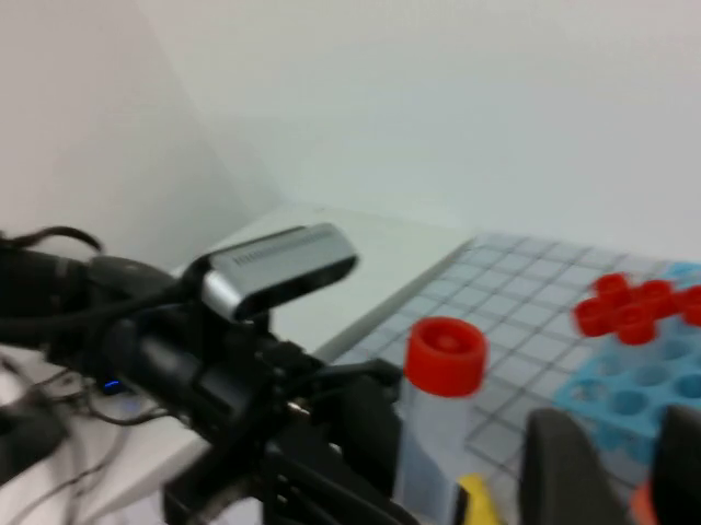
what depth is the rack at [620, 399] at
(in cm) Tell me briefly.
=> Estimated at 46.1 cm.
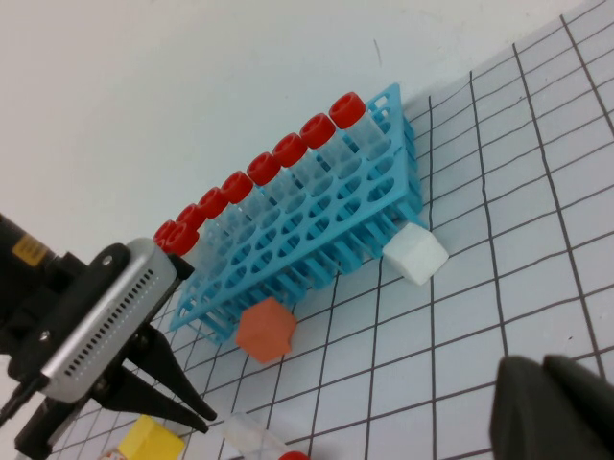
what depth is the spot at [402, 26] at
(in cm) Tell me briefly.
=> Estimated at 54.1 cm.
